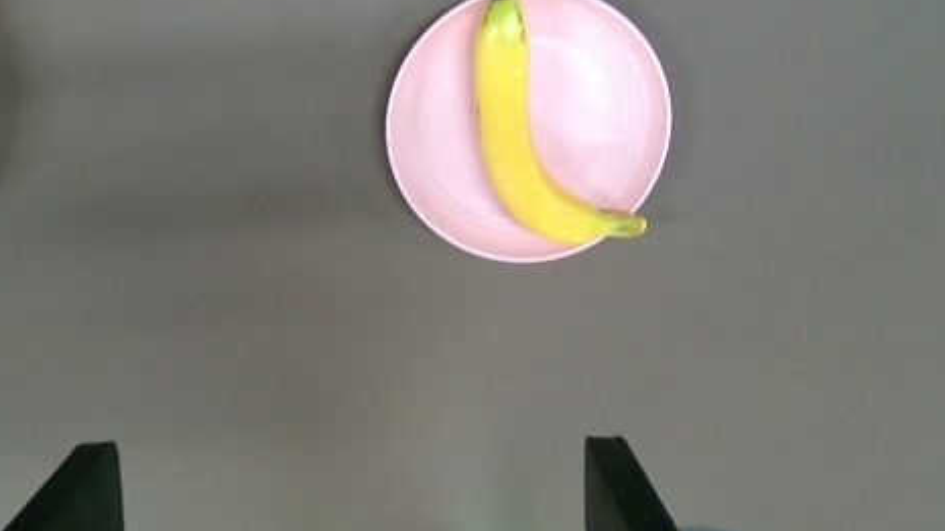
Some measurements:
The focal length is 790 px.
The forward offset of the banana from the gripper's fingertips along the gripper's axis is 40 centimeters.
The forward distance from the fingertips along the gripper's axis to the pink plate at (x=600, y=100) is 41 centimeters.
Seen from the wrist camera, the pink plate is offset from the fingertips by 15 centimeters to the right.
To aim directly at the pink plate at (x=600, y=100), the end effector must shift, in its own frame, up.
